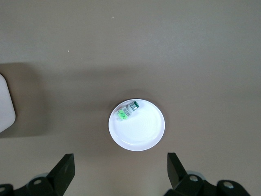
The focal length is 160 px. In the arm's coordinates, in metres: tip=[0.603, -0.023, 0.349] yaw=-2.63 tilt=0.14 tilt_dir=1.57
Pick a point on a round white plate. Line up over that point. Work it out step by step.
Round white plate: pixel (137, 127)
Going straight down, the gripper lands at: (134, 91)
Gap right in the picture ≈ 0.008 m
Gap up in the picture ≈ -0.124 m
Picture right, in the arm's axes = (cos(yaw), sin(yaw)) = (cos(-2.63), sin(-2.63)) = (-0.872, -0.490)
Picture up, in the arm's axes = (-sin(yaw), cos(yaw)) = (0.490, -0.872)
Move = gap right * picture right + gap up * picture up = 0.008 * (-0.872, -0.490) + (-0.124) * (0.490, -0.872) = (-0.068, 0.104) m
Goal = tip + move = (0.603, -0.023) + (-0.068, 0.104) = (0.535, 0.081) m
Length of the move = sqrt((-0.068)^2 + 0.104^2) = 0.124 m
Lined up to begin with (within 0.02 m)? 0.124 >= 0.02, so no
